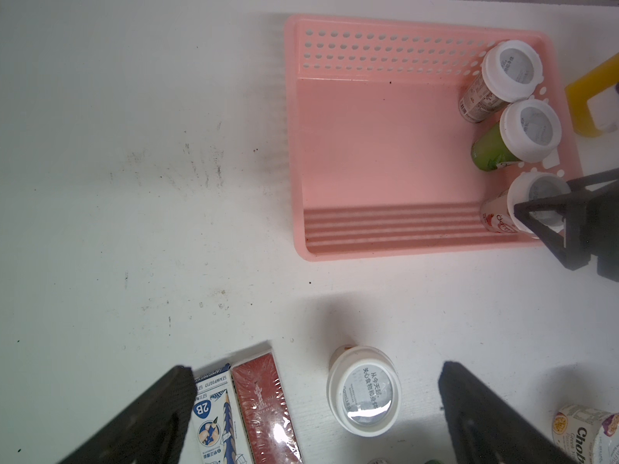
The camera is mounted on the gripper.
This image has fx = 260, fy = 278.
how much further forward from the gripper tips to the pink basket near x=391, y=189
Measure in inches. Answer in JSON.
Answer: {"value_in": 10.9}
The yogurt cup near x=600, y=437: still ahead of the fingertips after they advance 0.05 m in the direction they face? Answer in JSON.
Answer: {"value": true}
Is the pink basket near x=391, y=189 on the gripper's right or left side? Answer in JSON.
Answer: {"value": "right"}
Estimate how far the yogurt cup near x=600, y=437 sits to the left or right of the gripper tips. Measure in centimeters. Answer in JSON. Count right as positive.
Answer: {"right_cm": 30.7}
